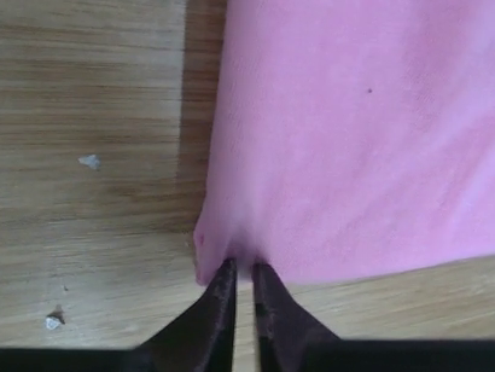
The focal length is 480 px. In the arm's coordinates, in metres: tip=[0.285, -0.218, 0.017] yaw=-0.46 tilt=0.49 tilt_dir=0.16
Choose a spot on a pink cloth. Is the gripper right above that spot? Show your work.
Pink cloth: at (431, 89)
Where the gripper would land: (242, 264)
Error right in the picture ≈ 0.058 m
Error up in the picture ≈ 0.051 m
Picture right, in the arm's axes = (cos(yaw), sin(yaw)) = (cos(-0.46), sin(-0.46)) = (0.896, -0.444)
Picture up, in the arm's axes = (-sin(yaw), cos(yaw)) = (0.444, 0.896)
Move = error right * picture right + error up * picture up = 0.058 * (0.896, -0.444) + 0.051 * (0.444, 0.896) = (0.075, 0.020) m
New position = tip + move = (0.285, -0.218) + (0.075, 0.020) = (0.360, -0.198) m
Length of the move = sqrt(0.075^2 + 0.020^2) = 0.078 m
Lined up (within 0.02 m)? 0.078 >= 0.02, so no
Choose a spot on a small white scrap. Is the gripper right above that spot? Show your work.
Small white scrap: at (91, 161)
Where the gripper would land: (242, 264)
Error right in the picture ≈ -0.039 m
Error up in the picture ≈ 0.044 m
Picture right, in the arm's axes = (cos(yaw), sin(yaw)) = (cos(-0.46), sin(-0.46)) = (0.896, -0.444)
Picture up, in the arm's axes = (-sin(yaw), cos(yaw)) = (0.444, 0.896)
Move = error right * picture right + error up * picture up = -0.039 * (0.896, -0.444) + 0.044 * (0.444, 0.896) = (-0.015, 0.057) m
New position = tip + move = (0.285, -0.218) + (-0.015, 0.057) = (0.270, -0.161) m
Length of the move = sqrt((-0.015)^2 + 0.057^2) = 0.059 m
Lined up (within 0.02 m)? 0.059 >= 0.02, so no
